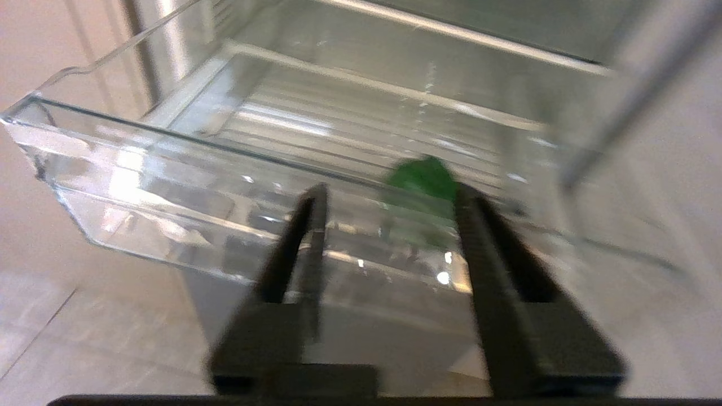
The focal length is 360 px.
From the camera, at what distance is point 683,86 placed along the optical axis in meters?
0.276

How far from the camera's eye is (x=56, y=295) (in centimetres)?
109.7

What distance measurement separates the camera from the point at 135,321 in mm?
1091

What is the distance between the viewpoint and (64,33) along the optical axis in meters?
0.470

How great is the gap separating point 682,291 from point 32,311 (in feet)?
4.770

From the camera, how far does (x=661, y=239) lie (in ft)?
0.909

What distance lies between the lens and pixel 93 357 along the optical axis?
1.010 m

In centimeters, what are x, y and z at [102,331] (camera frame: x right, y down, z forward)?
(-76.0, 37.0, 105.5)

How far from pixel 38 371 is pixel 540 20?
4.457 ft

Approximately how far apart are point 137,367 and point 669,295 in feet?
3.932

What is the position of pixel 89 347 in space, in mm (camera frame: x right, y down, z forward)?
(-775, 402, 1025)

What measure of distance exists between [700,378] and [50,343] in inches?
53.74

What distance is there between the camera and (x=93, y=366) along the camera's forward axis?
995 mm

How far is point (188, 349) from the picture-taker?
106.6cm

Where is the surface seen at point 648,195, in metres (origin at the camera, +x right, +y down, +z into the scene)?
(0.227, -0.007, 0.294)

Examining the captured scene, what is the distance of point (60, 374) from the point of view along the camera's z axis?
3.179ft

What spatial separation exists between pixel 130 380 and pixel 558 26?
1233 mm
